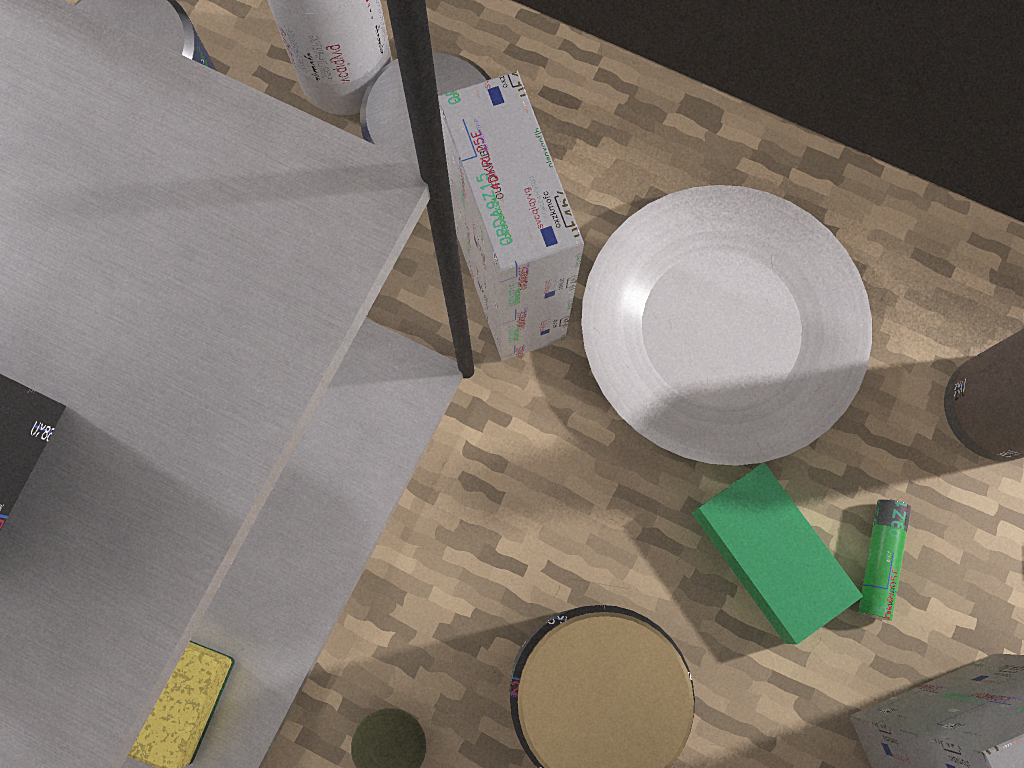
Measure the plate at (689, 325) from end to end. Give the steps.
Real size ≈ 16.7 cm
Edges: (582, 325), (871, 325)
Apparent size = 871 - 582 = 289 px
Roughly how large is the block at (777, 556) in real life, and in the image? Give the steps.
Real size ≈ 8.9 cm
Edges: (727, 487), (825, 622)
Apparent size = √((825 - 727)² + (622 - 487)²) = 167 px
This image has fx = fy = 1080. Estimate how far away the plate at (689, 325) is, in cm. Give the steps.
Distance from the camera = focal length × real size / apparent size = 1080 × 16.7 / 289 = 62.4 cm
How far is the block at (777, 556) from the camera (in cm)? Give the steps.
Distance from the camera = focal length × real size / apparent size = 1080 × 8.9 / 167 = 57.6 cm
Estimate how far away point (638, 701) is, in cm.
49.1
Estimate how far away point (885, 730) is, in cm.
54.4
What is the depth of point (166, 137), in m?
0.360
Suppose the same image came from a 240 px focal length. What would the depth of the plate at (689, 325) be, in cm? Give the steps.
Distance from the camera = focal length × real size / apparent size = 240 × 16.7 / 289 = 13.9 cm
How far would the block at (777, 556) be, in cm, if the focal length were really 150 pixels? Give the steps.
Distance from the camera = focal length × real size / apparent size = 150 × 8.9 / 167 = 8.0 cm
